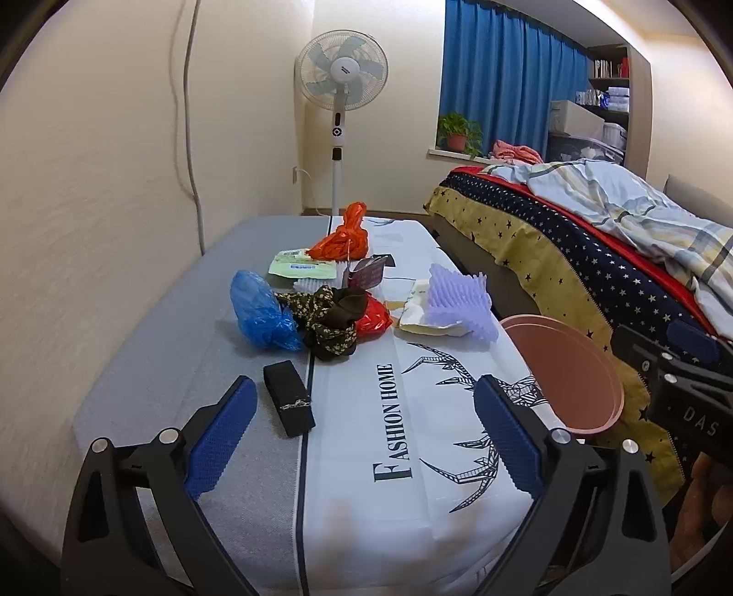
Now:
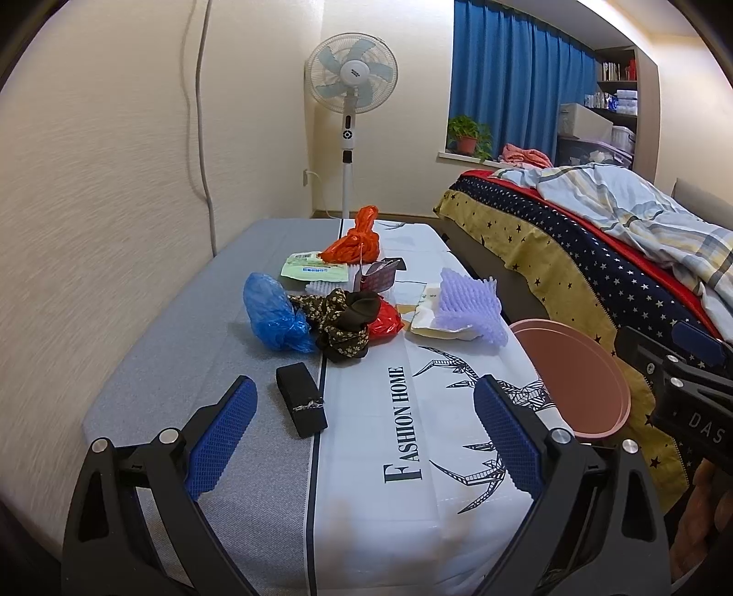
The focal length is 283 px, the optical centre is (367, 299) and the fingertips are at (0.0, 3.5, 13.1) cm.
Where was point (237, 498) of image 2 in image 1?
[225, 499]
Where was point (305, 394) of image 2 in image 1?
[293, 393]
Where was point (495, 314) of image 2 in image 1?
[485, 310]
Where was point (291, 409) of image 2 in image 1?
[278, 408]
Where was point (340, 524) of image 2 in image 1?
[331, 525]
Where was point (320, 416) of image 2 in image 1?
[308, 415]
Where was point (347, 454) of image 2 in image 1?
[336, 454]
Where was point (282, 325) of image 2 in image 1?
[269, 323]
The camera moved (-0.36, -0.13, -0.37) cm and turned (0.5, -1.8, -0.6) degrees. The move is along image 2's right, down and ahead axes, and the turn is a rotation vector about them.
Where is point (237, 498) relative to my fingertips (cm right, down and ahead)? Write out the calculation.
Match in image 1: (225, 499)
Lens distortion: too large to triangulate
Depth ≈ 15.1 cm
Right of the camera ≈ -9.4 cm
Down from the camera ≈ 14.4 cm
From the fingertips = (right, down, depth) - fingertips = (-9.4, 14.4, 15.1) - (0.0, 3.5, 13.1) = (-9.4, 10.9, 2.0) cm
Is that point where the fingertips would close? no
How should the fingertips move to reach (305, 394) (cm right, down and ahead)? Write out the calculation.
Match in image 1: (293, 393)
Lens distortion: small
Corrected for the turn = (293, 393) rotated by (-0.5, 1.8, 0.6) degrees = (301, 394)
Parallax in x = 301 - 305 = -4 px, too small to triangulate
Depth ≈ 22.0 cm
Right of the camera ≈ -5.1 cm
Down from the camera ≈ 7.8 cm
From the fingertips = (right, down, depth) - fingertips = (-5.1, 7.8, 22.0) - (0.0, 3.5, 13.1) = (-5.1, 4.3, 8.9) cm
Is that point where the fingertips would close? no
